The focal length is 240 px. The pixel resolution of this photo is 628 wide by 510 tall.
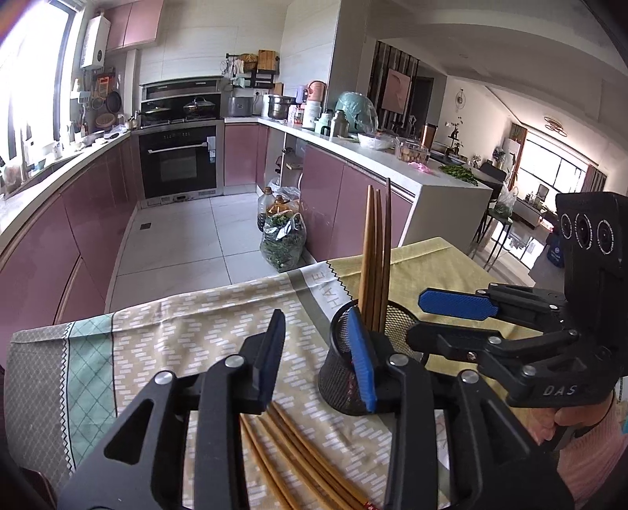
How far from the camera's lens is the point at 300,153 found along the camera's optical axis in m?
1.508

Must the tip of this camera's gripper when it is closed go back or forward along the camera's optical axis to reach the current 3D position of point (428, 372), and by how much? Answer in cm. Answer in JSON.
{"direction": "back", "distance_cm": 6.3}

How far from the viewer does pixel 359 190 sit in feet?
3.094

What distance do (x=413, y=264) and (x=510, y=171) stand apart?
7211mm

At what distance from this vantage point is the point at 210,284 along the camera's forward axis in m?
1.317

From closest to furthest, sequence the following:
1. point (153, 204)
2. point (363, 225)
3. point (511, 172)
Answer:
point (363, 225) < point (153, 204) < point (511, 172)

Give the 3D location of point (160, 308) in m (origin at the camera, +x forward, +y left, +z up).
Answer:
(0.269, 0.207, -0.074)

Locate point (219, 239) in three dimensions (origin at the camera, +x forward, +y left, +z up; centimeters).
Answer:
(168.2, 70.5, 10.1)

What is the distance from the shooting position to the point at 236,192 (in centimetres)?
234.6

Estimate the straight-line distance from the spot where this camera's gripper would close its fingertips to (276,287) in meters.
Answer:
0.220

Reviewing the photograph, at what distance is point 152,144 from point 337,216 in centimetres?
181.9

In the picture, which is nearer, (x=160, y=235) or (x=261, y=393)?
(x=261, y=393)

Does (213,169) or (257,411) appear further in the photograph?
(213,169)

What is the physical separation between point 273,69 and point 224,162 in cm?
125.3

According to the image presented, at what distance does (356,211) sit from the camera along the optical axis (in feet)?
3.259

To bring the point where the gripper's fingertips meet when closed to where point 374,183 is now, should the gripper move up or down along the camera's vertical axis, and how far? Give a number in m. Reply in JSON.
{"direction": "up", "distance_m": 0.293}

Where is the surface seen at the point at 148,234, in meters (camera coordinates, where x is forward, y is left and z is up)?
(1.601, 1.348, 0.152)

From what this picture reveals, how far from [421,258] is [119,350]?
1.784ft

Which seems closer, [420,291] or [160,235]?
[420,291]

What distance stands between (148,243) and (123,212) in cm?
36.5

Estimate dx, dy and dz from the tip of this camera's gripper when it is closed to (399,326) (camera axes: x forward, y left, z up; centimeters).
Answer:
(8.6, -8.1, -3.6)

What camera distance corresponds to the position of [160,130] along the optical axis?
160.8 centimetres

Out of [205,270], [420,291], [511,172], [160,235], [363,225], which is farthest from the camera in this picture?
[511,172]

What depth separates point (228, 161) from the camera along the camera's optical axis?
6.944 feet

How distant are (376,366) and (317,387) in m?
0.193

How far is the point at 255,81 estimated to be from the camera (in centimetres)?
213.5

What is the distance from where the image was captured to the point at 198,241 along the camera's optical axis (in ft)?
5.329
